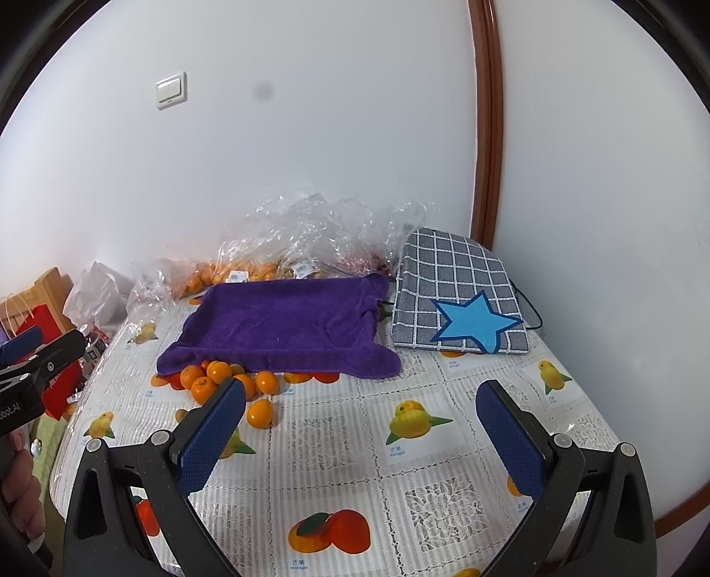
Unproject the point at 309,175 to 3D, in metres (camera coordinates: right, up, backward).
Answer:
(-0.121, 0.304, -0.598)

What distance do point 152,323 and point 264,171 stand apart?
0.437 m

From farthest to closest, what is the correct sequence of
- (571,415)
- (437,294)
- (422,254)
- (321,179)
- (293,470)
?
1. (321,179)
2. (422,254)
3. (437,294)
4. (571,415)
5. (293,470)

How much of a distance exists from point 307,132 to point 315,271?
0.332m

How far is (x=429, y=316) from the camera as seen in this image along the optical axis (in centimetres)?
45.9

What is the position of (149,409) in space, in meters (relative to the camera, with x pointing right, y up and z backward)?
(-0.325, -0.166, -0.304)

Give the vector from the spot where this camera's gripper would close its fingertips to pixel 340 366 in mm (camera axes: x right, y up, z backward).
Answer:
(-29, -55, -251)

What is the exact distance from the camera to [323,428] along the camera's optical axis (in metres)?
0.311

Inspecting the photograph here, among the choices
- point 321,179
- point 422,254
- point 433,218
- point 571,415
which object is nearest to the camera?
point 571,415

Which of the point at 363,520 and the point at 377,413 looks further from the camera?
the point at 377,413

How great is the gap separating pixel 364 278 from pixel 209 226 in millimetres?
435

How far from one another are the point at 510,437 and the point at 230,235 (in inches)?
26.32

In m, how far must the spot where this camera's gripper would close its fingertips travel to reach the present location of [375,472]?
0.200

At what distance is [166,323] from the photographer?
1.575ft

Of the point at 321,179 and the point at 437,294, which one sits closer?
the point at 437,294

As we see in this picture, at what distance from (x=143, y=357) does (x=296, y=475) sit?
0.381m

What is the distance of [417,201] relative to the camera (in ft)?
2.210

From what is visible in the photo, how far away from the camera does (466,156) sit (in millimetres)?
619

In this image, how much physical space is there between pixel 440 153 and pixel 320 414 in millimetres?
652

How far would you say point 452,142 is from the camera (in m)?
0.595

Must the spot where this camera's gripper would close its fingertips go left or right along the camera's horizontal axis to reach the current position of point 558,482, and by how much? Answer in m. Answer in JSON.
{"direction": "right", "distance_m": 0.050}

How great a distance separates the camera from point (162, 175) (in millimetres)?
510

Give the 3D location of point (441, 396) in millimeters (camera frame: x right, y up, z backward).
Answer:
(110, -128, -345)

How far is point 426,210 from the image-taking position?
1.883ft

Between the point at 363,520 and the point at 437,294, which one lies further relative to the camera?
the point at 437,294

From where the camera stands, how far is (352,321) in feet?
1.570

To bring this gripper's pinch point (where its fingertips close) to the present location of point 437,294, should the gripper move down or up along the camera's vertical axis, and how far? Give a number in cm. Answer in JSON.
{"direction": "up", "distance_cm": 5.1}
